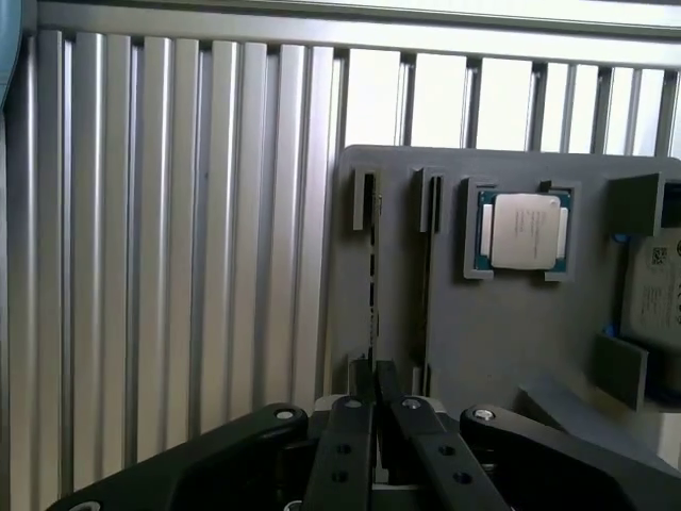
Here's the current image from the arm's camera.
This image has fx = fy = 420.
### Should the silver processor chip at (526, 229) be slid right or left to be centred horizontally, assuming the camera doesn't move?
Left

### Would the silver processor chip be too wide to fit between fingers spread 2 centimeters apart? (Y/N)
Y

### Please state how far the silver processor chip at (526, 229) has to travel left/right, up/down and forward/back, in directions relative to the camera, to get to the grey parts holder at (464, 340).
Left 2.9 centimeters, then down 6.6 centimeters, then forward 1.8 centimeters

